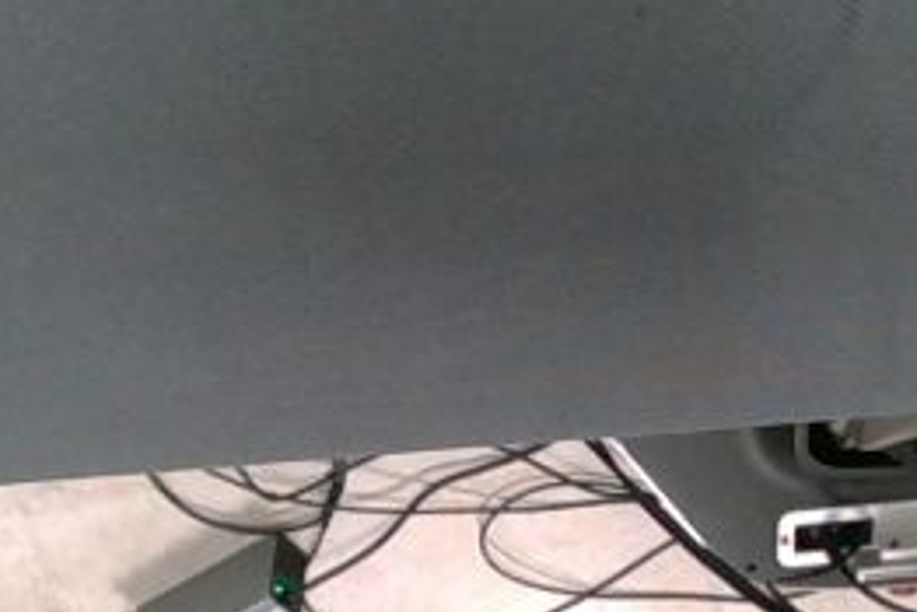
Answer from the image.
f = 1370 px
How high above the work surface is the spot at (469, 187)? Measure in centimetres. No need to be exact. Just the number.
0
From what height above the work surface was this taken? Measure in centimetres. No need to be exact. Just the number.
18
